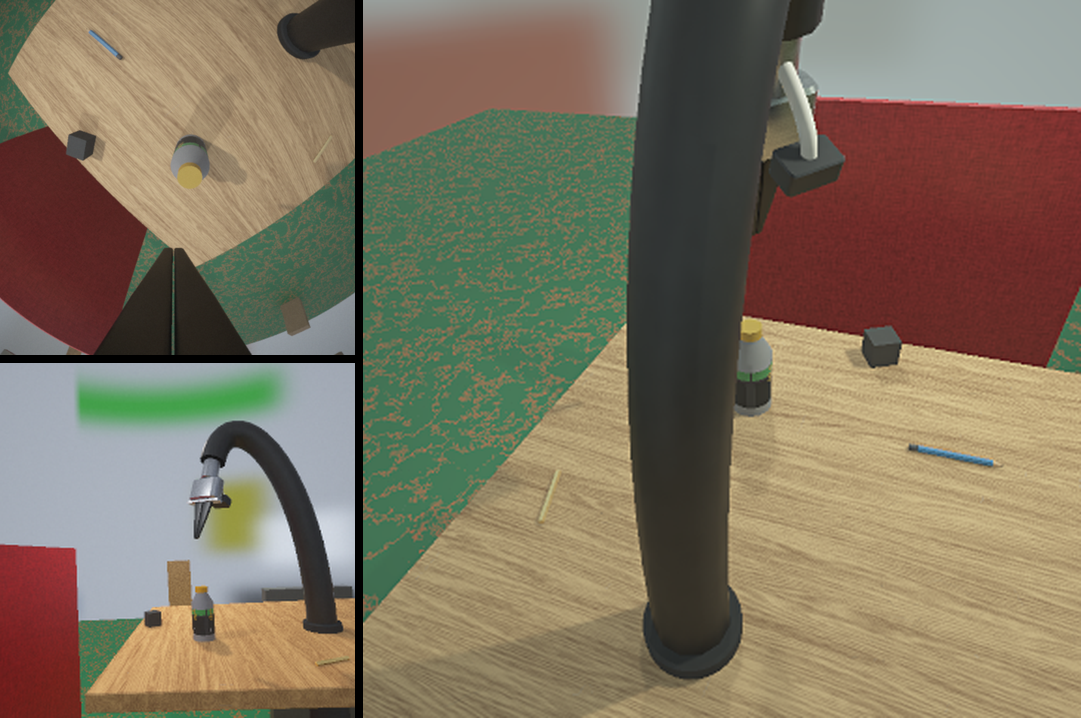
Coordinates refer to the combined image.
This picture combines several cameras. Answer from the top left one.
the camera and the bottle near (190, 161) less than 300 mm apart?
Yep.
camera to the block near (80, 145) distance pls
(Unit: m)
0.311 m.
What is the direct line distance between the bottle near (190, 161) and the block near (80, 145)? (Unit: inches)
8.2 in.
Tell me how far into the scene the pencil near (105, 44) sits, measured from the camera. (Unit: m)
0.263 m.
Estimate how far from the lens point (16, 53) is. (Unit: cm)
101.4 cm.
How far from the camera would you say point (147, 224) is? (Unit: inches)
16.6 in.
